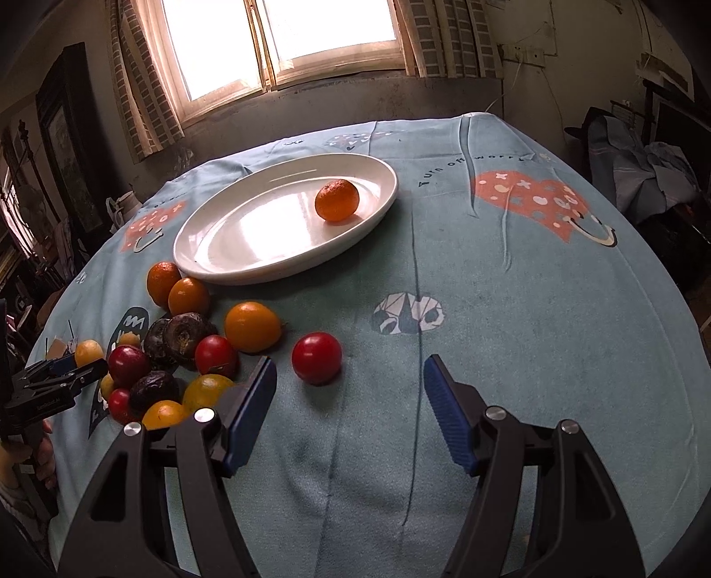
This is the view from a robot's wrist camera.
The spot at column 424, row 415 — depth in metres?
0.124 m
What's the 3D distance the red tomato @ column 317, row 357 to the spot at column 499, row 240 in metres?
0.158 m
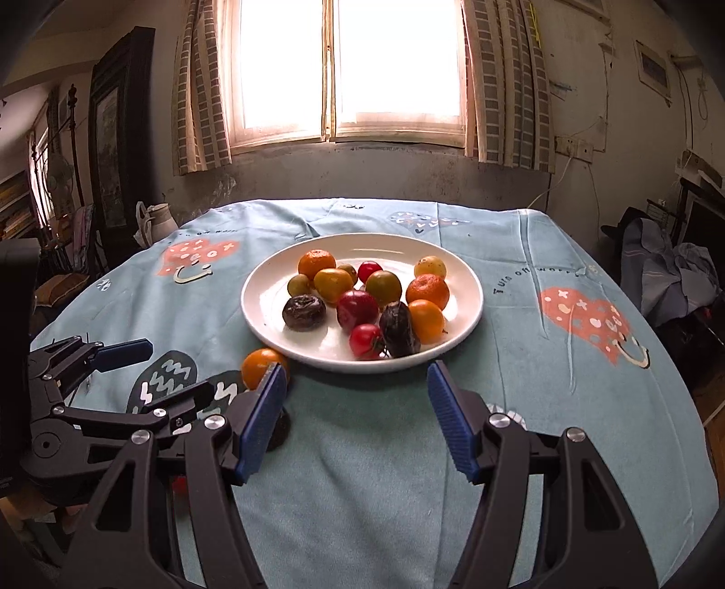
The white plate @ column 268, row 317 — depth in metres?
0.278 m
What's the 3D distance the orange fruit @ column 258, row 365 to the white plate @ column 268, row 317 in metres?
0.090 m
